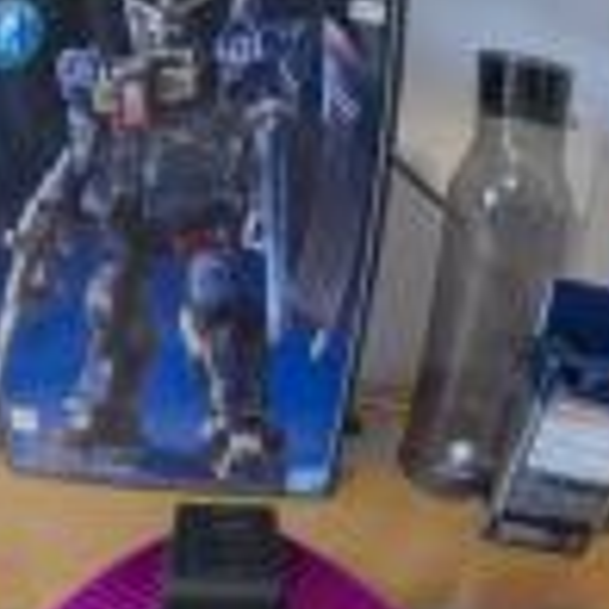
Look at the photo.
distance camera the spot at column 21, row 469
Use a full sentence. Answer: The distance from the camera to the spot at column 21, row 469 is 0.273 m.
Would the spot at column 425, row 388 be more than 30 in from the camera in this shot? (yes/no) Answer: No.
